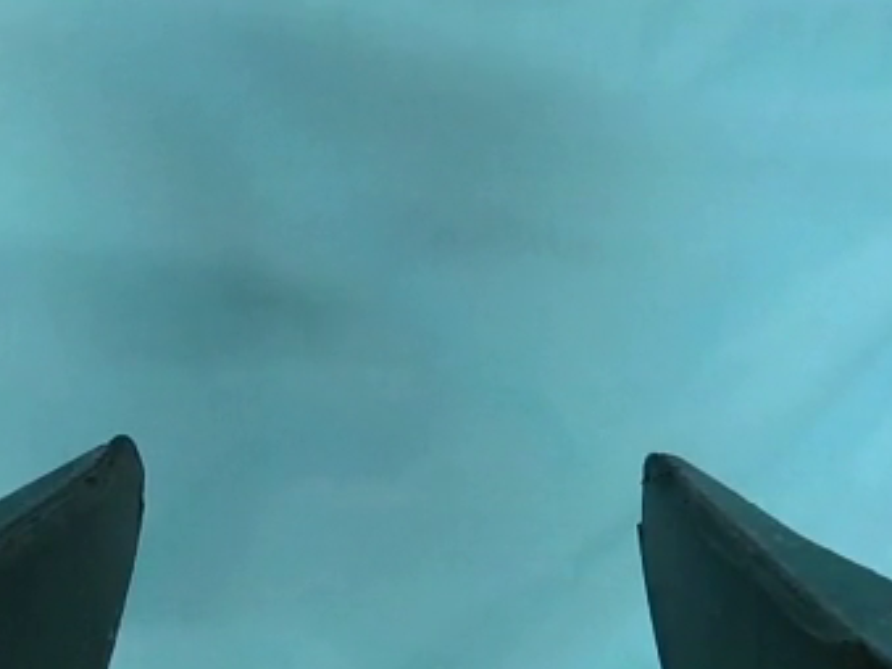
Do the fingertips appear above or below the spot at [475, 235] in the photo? Below
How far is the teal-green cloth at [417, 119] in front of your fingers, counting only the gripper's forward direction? 111mm
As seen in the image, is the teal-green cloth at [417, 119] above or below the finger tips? Above
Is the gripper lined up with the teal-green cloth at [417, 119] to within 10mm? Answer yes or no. No
